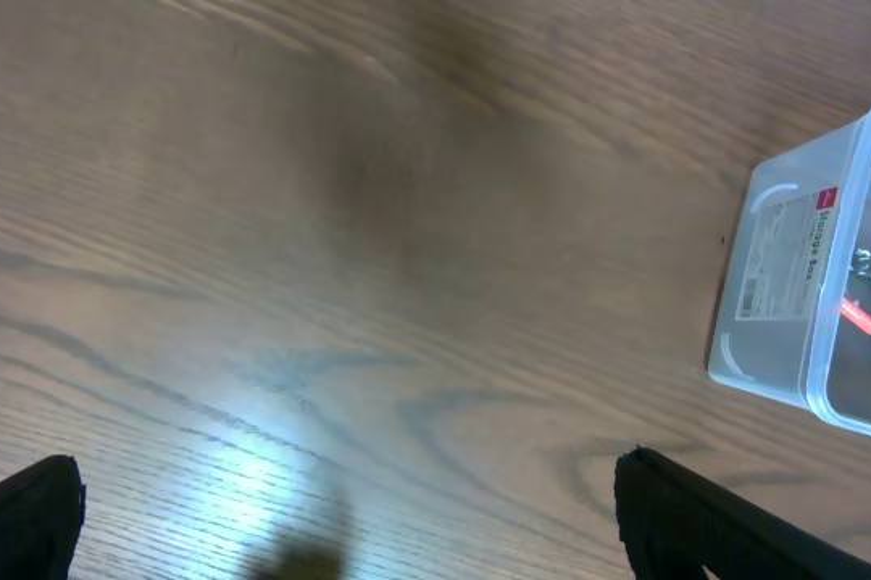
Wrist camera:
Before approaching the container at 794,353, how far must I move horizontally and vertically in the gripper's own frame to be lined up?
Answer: 236mm to the right; 84mm down
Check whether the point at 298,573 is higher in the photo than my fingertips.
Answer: no
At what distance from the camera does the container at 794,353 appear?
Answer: about 284mm
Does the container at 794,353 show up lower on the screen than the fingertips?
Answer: no
